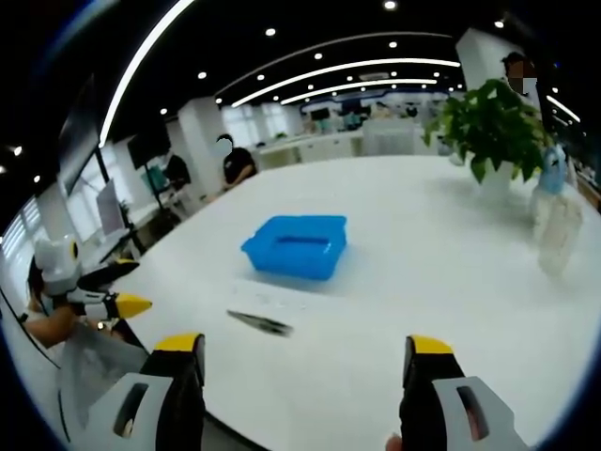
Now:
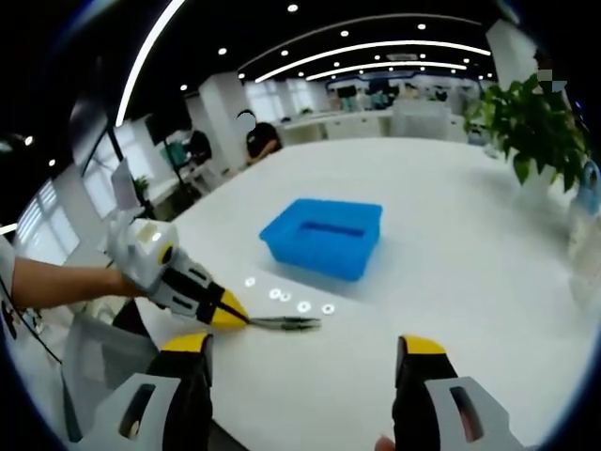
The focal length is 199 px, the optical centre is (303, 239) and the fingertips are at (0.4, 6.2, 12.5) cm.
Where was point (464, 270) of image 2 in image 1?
[427, 264]
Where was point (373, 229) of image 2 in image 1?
[339, 237]
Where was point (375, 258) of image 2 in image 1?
[343, 261]
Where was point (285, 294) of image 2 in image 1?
[266, 298]
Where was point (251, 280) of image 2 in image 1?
[234, 288]
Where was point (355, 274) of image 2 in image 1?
[325, 275]
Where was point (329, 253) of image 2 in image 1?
[301, 257]
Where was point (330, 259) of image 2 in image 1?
[302, 263]
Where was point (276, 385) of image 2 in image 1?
[263, 378]
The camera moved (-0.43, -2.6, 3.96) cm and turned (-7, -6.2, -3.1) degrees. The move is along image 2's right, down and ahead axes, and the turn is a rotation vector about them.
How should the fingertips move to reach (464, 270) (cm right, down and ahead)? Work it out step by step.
Same point in image 1: (427, 264)
Lens distortion: too large to triangulate
Estimated depth ~ 21.6 cm
Right of the camera ~ 23.4 cm
Down from the camera ~ 4.4 cm
From the fingertips = (right, down, depth) - fingertips = (23.4, 4.4, 21.6) - (0.4, 6.2, 12.5) = (23.0, -1.8, 9.1) cm
Is that point where the fingertips would close? no
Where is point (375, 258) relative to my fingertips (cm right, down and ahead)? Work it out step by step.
Same point in image 1: (343, 261)
Lens distortion: small
With the camera's turn undone = (343, 261) rotated by (7, 6.2, 3.1) degrees = (365, 240)
Parallax in y = 240 - 258 = -18 px
Pixels from centre = 240 - 239 = 1 px
Depth = (focal length * move down - pixels from centre * move ahead) / parallax = (199 * (-2.6) - 1 * 3.96) / (-18) = (-517.4 - 3.96) / (-18) = -521.36 / (-18) = 29.0 cm
Right of the camera ~ 11.0 cm
Down from the camera ~ 2.9 cm
From the fingertips = (right, down, depth) - fingertips = (11.0, 2.9, 29.0) - (0.4, 6.2, 12.5) = (10.6, -3.3, 16.5) cm
Is that point where the fingertips would close? no
